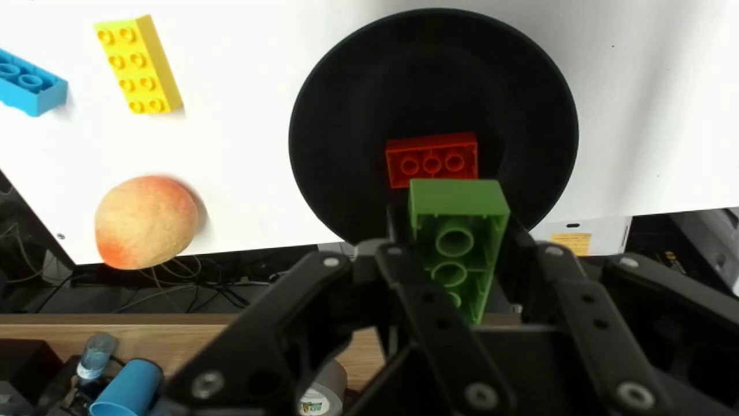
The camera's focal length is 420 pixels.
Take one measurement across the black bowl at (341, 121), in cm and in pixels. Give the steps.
Real span ~ 16.4 cm
Edge pixels: (289, 135), (575, 109)
Span in the image = sqrt((575 - 289)**2 + (135 - 109)**2) = 287 px
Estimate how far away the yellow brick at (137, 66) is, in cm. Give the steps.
Real span ~ 3.7 cm
Edge pixels: (115, 75), (165, 56)
Span in the image = sqrt((165 - 115)**2 + (75 - 56)**2) = 53 px
Distance = focal length * real span / span in the image = 420 * 3.7 / 53 = 29.3 cm
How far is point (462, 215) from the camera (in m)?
0.144
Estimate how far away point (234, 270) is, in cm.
163.4
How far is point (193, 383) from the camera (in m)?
0.077
